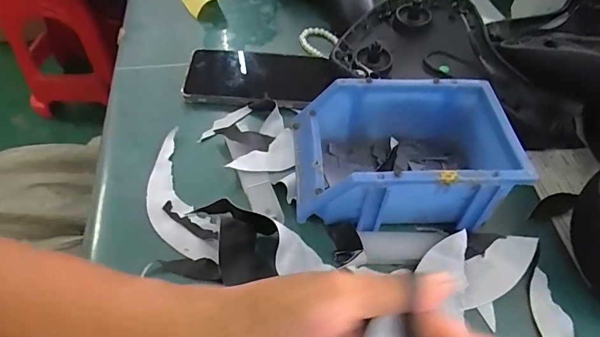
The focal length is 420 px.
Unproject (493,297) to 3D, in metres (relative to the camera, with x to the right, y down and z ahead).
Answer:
(0.150, 0.100, 0.322)

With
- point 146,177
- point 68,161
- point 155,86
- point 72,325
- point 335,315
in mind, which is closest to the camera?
point 335,315

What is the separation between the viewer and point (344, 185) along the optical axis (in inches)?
12.03

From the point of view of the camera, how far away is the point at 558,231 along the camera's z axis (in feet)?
1.231

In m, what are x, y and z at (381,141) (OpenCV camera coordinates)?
(0.084, -0.028, 0.427)

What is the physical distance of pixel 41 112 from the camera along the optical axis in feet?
5.250

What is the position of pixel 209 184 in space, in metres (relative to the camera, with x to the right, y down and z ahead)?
(-0.084, 0.015, 0.386)

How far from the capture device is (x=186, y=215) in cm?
36.3

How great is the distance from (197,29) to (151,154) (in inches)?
9.60

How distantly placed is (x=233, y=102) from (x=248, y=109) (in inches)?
0.77

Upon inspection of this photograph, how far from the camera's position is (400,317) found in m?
0.199

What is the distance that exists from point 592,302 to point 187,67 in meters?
0.459

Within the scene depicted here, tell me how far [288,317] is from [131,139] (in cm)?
30.1

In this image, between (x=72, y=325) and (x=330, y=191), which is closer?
(x=72, y=325)

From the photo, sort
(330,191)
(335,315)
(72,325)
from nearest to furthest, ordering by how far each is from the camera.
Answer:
(335,315), (72,325), (330,191)

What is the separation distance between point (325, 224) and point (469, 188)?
121 millimetres

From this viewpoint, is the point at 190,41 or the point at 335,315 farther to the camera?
the point at 190,41

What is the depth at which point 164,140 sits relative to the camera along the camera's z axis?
412 millimetres

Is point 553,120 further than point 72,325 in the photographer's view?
Yes

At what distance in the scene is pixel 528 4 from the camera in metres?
0.517

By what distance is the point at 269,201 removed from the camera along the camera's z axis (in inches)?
14.71

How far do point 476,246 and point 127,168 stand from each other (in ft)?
1.053

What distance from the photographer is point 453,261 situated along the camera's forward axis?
1.094ft
